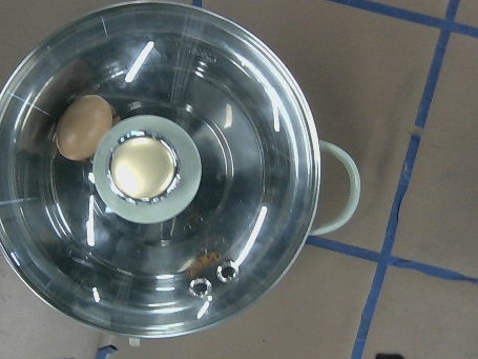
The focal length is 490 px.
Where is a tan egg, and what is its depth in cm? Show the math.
Position in the image: (86, 120)
Edge pixels: (64, 155), (102, 98)
Span in pixels = √((102 - 64)² + (155 - 98)²) = 69 px
Physical span ≈ 5.8 cm
Distance = focal length · physical span / span in pixels = 490 · 5.8 / 69 = 41.2 cm
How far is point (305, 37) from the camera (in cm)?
47.5
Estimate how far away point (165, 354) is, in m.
0.482
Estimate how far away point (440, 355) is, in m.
0.478
